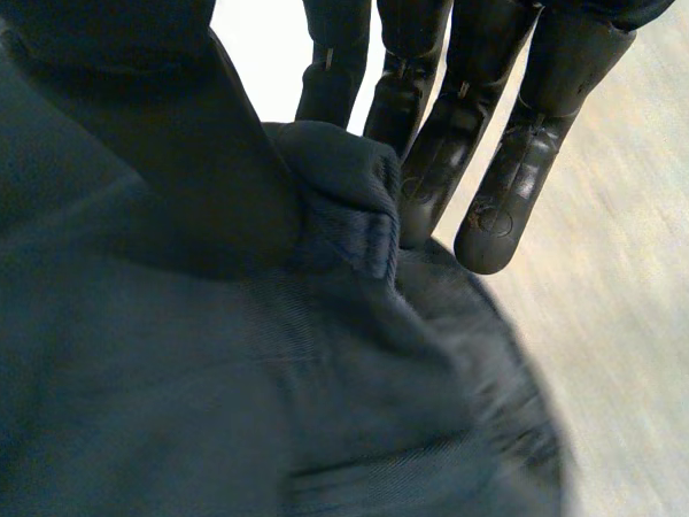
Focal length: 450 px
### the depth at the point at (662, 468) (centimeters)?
The camera is 46.7 centimeters from the point at (662, 468).

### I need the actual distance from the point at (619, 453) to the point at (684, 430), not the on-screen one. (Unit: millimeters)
Around 68 millimeters.

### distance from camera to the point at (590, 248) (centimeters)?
Close to 58.1 centimeters.

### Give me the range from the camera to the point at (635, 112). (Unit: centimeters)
I'd estimate 61.5 centimeters.

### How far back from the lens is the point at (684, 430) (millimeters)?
It's roughly 468 millimeters from the lens.

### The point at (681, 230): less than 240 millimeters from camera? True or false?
False.

